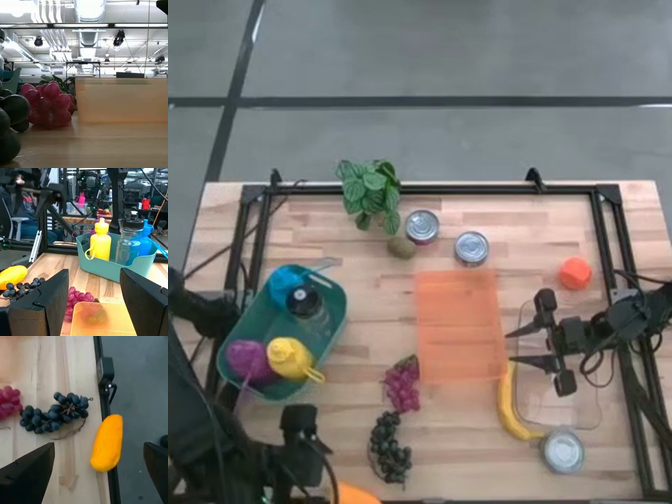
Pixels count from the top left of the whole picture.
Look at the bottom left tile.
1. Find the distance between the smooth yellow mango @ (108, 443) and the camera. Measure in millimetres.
Around 273 mm.
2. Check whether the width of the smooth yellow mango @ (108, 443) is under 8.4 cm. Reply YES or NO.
YES.
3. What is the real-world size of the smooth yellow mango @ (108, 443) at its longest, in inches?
close to 4.4 in
